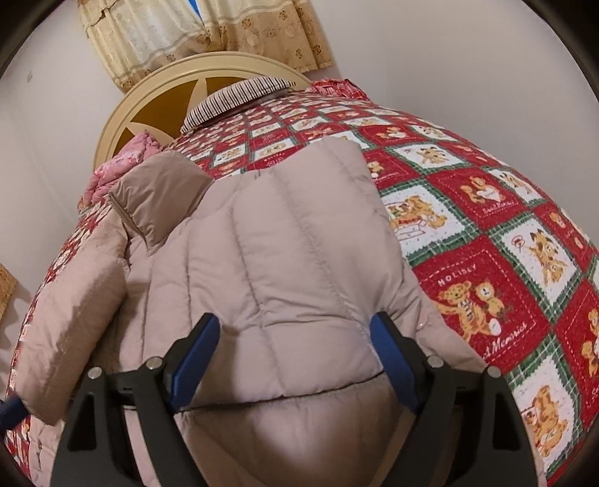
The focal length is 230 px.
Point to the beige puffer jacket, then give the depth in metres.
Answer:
[284, 255], 0.132 metres

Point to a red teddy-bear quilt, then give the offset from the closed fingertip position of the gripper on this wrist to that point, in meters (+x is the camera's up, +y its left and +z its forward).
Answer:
[486,239], offset (0.046, -0.147, -0.002)

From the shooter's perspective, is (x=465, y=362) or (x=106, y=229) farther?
(x=106, y=229)

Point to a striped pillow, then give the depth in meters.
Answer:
(239, 93), 0.944 meters

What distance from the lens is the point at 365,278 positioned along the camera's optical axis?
0.112 m

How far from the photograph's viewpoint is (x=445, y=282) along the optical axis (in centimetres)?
12.1

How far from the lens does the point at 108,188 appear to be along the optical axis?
933mm

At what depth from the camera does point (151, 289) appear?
164 mm

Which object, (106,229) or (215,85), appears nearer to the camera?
(106,229)

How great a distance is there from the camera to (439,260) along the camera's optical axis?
132mm

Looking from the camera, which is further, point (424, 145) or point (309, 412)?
point (424, 145)

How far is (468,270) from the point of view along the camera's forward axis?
0.119 meters

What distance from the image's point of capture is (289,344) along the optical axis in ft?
0.346

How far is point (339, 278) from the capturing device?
0.117m

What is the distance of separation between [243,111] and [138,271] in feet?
3.591

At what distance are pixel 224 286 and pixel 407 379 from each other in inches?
4.47

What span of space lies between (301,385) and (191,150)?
0.822 metres

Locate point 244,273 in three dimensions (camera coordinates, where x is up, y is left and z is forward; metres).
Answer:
(-0.013, 0.030, 0.139)

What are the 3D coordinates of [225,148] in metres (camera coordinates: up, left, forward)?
(0.255, 0.169, 0.508)

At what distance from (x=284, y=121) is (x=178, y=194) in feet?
1.379

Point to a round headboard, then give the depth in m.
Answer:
(149, 105), 1.054 m
